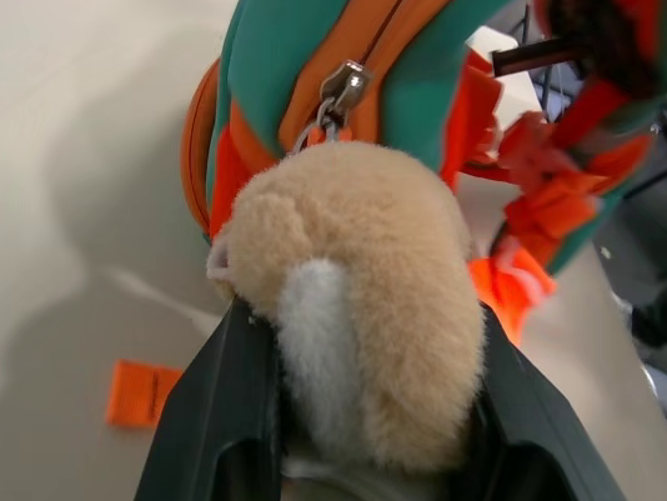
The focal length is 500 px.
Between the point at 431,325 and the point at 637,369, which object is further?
the point at 637,369

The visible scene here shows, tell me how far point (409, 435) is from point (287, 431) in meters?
0.017

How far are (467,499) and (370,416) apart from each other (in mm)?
17

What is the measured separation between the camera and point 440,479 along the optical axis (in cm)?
6.4

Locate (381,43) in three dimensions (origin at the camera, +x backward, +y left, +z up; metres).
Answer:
(-0.109, -0.010, 0.045)

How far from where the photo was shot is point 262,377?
0.060 m

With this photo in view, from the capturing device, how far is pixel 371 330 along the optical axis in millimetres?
61

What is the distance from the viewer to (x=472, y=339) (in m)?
0.062

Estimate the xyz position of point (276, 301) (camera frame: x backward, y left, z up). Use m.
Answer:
(-0.067, 0.008, -0.007)

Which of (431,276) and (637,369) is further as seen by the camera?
(637,369)

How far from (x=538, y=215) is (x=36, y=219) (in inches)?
9.48

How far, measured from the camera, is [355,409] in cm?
6.2

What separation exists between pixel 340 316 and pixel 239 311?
0.051 ft

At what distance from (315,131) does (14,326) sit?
0.155 m

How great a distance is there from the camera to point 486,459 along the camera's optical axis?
58mm

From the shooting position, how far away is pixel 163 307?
21.2cm

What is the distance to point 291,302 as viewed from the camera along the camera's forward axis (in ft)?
0.212

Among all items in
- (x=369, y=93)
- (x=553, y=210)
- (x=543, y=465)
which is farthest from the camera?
(x=553, y=210)

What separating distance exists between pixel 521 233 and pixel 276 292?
220 mm

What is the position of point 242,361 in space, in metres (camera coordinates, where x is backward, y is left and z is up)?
(-0.062, 0.011, -0.014)

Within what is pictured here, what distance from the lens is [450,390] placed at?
0.059 meters

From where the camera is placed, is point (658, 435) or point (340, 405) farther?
point (658, 435)

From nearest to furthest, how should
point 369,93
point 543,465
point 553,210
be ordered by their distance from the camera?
point 543,465, point 369,93, point 553,210
